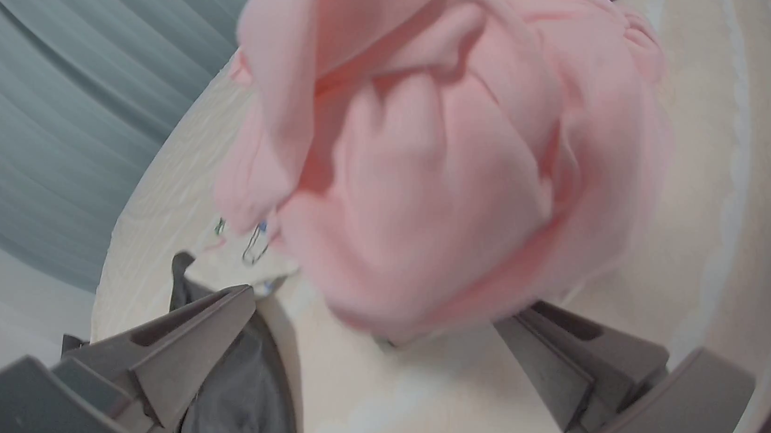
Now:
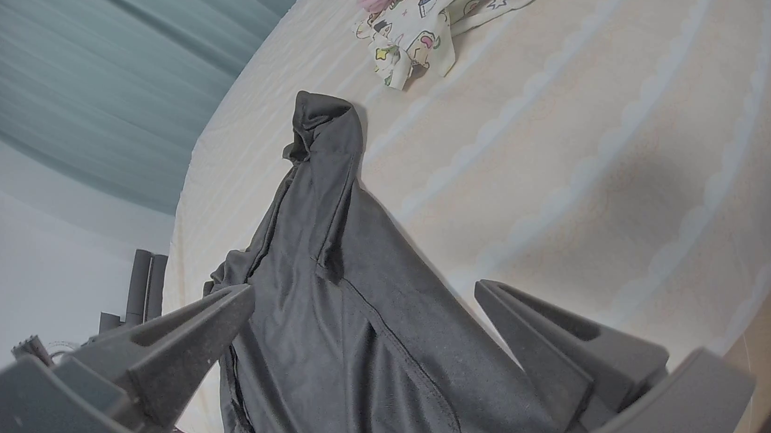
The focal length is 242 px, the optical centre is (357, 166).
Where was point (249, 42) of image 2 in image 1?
[178, 103]
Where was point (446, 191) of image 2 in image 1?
out of view
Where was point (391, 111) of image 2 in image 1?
[353, 364]
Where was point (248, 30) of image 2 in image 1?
[177, 89]
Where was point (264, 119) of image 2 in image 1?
[163, 239]
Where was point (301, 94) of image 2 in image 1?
[178, 261]
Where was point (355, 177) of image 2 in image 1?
out of view
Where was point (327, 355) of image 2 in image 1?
out of view
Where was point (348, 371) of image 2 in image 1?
out of view
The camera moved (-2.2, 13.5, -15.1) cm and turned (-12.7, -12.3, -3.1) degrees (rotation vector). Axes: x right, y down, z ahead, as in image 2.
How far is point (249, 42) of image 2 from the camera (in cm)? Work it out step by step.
Same point in image 1: (178, 103)
Lens distortion: too large to triangulate
Depth ~ 133.6 cm
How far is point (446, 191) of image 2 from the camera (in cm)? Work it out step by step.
Same point in image 1: out of view, so can't triangulate
Depth ~ 19.0 cm
